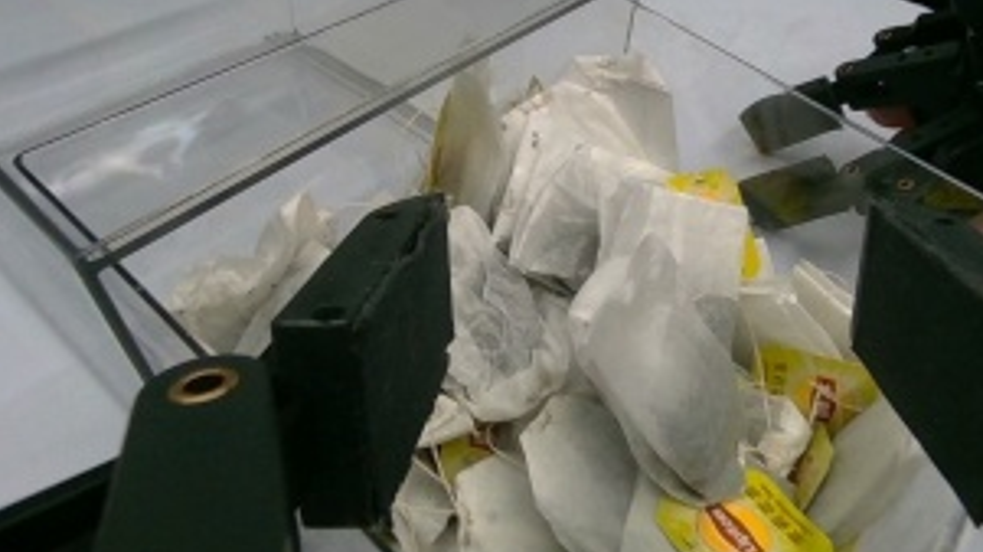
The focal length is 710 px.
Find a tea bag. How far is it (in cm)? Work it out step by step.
Location: (654, 360)
Opposite edges: (605, 275), (733, 491)
Apparent span = √((733 − 605)² + (491 − 275)²) = 251 px
Real span ≈ 5.5 cm
Distance = focal length × real span ÷ apparent span = 710 × 5.5 ÷ 251 = 15.6 cm
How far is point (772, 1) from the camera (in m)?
0.431
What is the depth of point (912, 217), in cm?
9.1
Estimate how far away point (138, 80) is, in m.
0.306
